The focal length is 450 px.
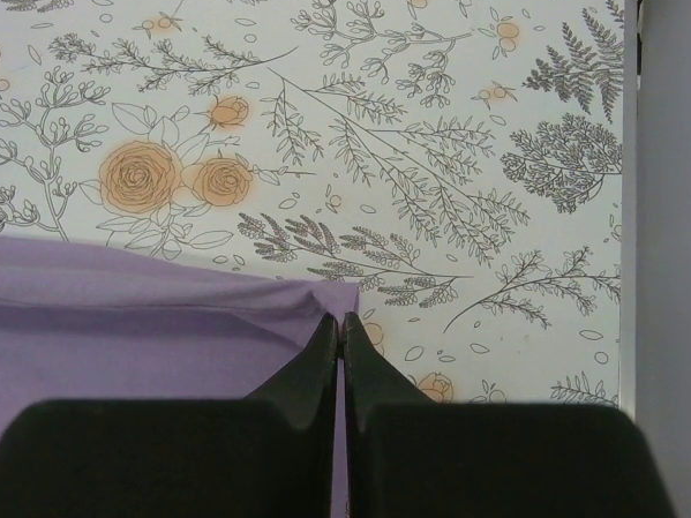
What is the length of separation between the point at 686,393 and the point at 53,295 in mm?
287

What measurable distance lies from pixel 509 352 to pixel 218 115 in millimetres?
185

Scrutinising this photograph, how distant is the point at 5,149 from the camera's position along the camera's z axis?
8.68 inches

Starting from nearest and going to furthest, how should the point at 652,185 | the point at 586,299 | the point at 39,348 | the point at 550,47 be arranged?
the point at 39,348
the point at 586,299
the point at 652,185
the point at 550,47

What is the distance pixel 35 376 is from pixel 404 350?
0.162 metres

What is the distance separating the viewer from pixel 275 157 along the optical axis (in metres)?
0.229

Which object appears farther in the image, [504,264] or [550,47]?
[550,47]

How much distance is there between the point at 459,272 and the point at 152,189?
154mm

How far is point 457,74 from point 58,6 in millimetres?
221

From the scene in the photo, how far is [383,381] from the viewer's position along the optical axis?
0.291 ft

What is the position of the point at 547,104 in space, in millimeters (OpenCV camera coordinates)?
(111, -85, 249)

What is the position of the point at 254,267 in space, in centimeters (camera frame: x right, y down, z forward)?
(-4.3, 0.4, 21.2)

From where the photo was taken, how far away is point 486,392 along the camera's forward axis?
203 millimetres

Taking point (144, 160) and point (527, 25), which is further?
point (527, 25)

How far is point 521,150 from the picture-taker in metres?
0.240

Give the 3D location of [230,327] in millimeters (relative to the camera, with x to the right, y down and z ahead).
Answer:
(-52, 30, 202)

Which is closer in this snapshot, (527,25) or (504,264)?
(504,264)

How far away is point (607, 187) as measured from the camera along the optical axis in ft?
0.778

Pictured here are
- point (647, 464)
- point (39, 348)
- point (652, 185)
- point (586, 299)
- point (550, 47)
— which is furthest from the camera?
point (550, 47)

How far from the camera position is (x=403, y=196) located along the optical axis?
0.228m

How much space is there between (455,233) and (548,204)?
53 millimetres

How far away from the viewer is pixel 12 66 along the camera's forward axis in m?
0.234

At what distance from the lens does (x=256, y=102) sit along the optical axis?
237mm
